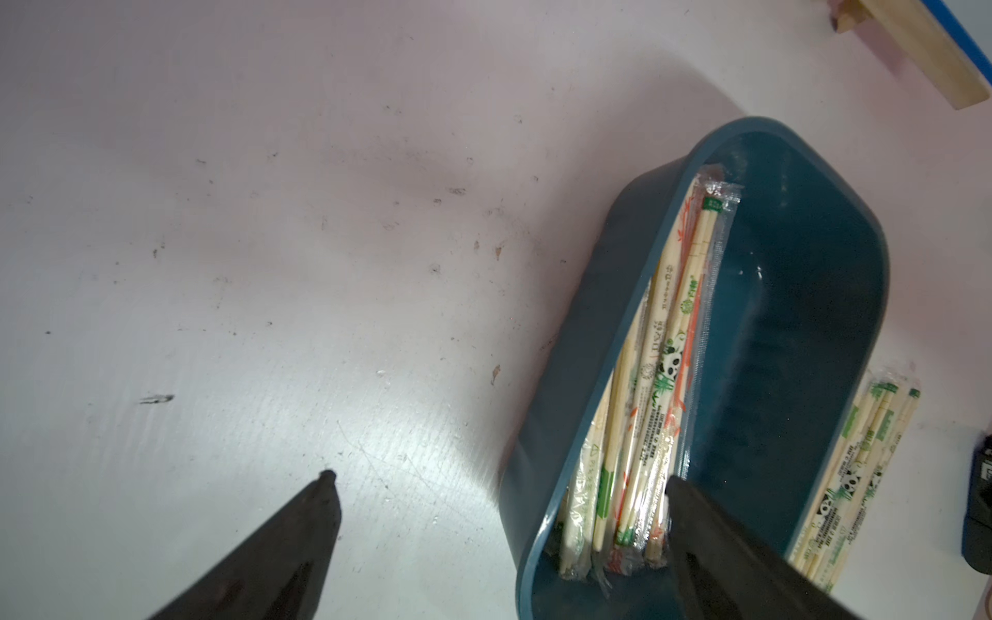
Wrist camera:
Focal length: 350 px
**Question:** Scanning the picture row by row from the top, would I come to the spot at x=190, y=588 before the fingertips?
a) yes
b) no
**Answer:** b

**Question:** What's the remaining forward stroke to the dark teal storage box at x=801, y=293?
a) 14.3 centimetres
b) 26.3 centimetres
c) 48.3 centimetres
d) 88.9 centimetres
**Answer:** a

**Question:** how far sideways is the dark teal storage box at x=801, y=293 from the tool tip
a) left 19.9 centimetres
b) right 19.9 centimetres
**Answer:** b

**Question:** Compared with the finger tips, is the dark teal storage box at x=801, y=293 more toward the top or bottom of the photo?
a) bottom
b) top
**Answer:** b

